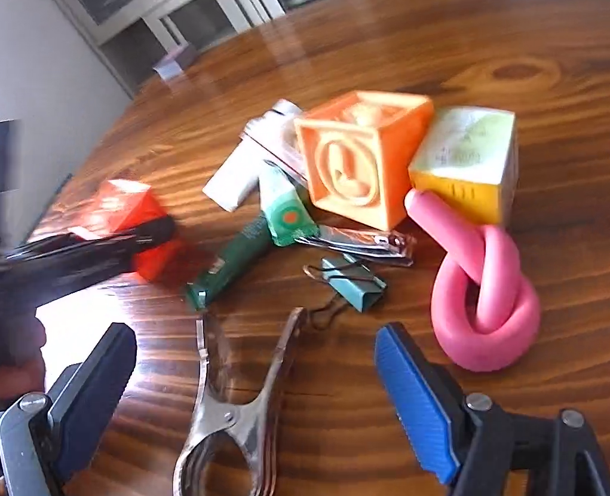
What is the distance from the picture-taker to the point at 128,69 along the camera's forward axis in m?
1.635

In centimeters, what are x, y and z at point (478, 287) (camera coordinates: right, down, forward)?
(7.3, 1.7, 14.2)

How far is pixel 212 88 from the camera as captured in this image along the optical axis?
0.476 meters

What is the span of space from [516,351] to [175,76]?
0.723 m

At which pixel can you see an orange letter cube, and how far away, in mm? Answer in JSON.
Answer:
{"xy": [358, 161], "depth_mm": 166}

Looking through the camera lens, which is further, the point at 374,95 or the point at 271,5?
the point at 271,5

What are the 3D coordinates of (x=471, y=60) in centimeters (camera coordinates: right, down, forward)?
(15.0, -15.8, 26.7)

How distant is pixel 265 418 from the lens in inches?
5.65

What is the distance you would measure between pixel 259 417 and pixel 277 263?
97 mm

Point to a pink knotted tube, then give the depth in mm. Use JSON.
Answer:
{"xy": [484, 299], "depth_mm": 127}

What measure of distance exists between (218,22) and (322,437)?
1.786m

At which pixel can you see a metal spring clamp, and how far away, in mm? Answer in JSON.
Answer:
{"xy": [233, 424], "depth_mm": 143}

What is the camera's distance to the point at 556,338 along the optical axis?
4.91 inches

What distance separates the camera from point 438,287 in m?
0.144

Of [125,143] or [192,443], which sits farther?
[125,143]

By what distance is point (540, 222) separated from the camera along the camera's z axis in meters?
0.159

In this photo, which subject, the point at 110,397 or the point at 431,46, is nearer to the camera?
the point at 110,397

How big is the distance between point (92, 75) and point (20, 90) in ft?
1.403

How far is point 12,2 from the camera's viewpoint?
3.182 ft

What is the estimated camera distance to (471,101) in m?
0.234
